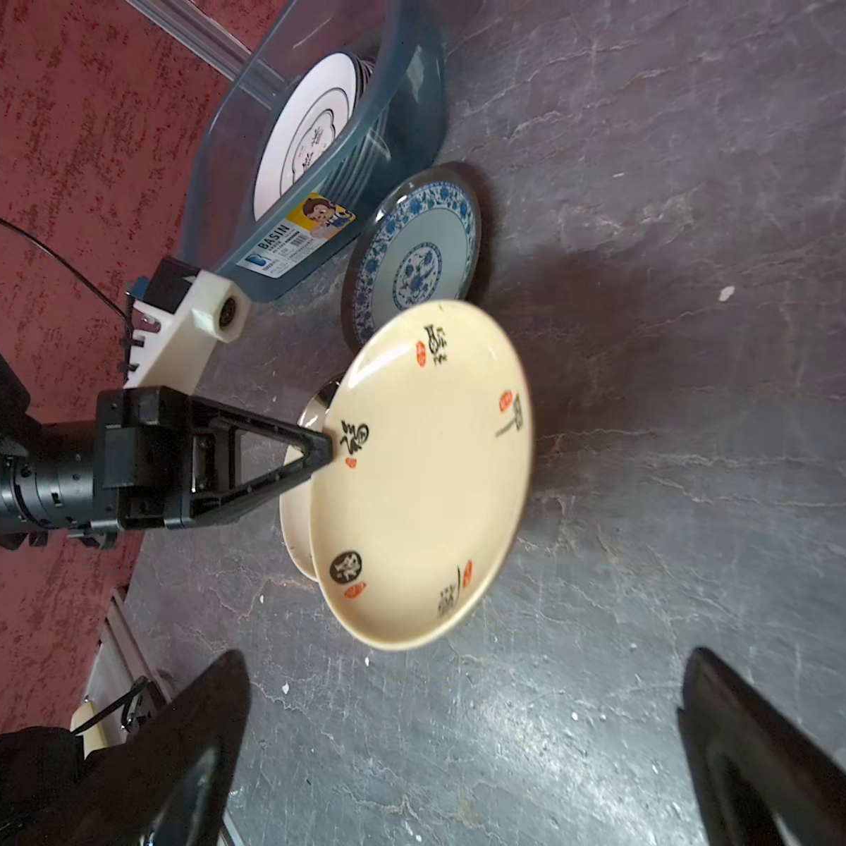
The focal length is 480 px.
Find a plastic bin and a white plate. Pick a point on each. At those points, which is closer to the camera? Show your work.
Plastic bin: at (392, 133), depth ≈ 35.9 cm
White plate: at (321, 101), depth ≈ 47.7 cm
Depths: 35.9 < 47.7
Answer: plastic bin
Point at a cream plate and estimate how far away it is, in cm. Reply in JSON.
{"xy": [420, 495], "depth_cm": 23.5}
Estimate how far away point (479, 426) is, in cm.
21.3
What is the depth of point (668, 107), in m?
0.264
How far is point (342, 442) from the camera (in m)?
0.272
